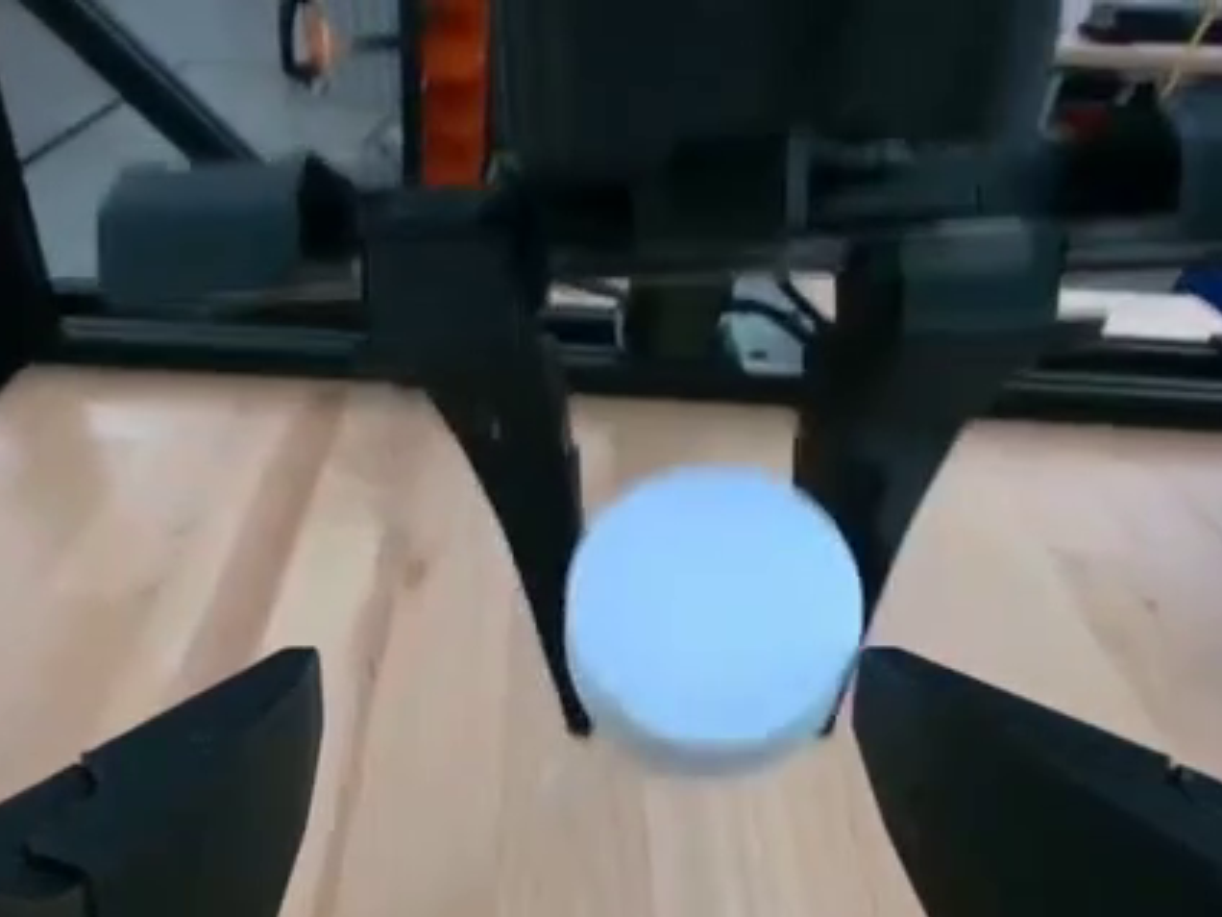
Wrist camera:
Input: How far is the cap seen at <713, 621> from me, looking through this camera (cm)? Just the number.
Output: 11.1
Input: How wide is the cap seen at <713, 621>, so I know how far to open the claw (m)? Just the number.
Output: 0.035
